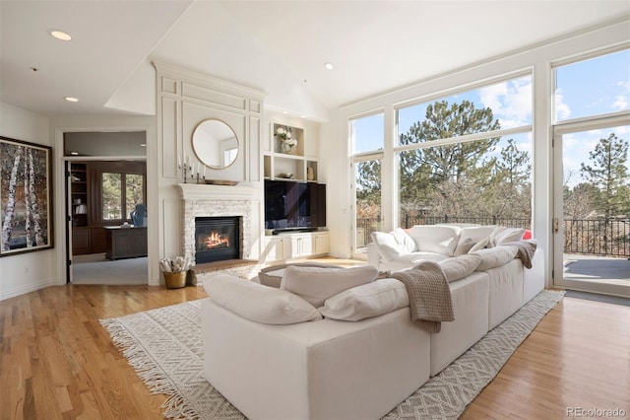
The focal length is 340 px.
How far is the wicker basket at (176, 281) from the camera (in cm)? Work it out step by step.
Opposite edges: (163, 277), (186, 277)
True size: about 32.7 cm
Apparent size = 186 - 163 = 23 px
Distance from the camera = focal length * true size / apparent size = 340 * 32.7 / 23 = 483.4 cm
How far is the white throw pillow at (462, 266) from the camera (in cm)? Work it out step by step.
Opposite edges: (443, 272), (481, 258)
True size: about 30.7 cm
Apparent size = sqrt((481 - 443)^2 + (272 - 258)^2) = 40 px
Distance from the camera = focal length * true size / apparent size = 340 * 30.7 / 40 = 260.9 cm
